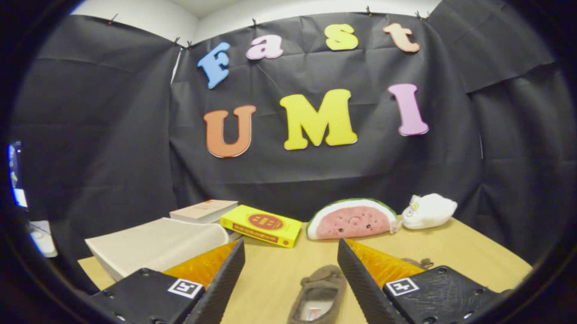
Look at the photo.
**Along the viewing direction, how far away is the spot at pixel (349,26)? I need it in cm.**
Roughly 83.3cm.

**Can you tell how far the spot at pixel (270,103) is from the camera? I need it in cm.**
Roughly 97.4cm.

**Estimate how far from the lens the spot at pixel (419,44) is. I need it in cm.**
Roughly 71.7cm.

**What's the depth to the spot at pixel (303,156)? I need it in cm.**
Roughly 92.9cm.

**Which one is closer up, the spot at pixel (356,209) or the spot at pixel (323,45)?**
The spot at pixel (356,209).

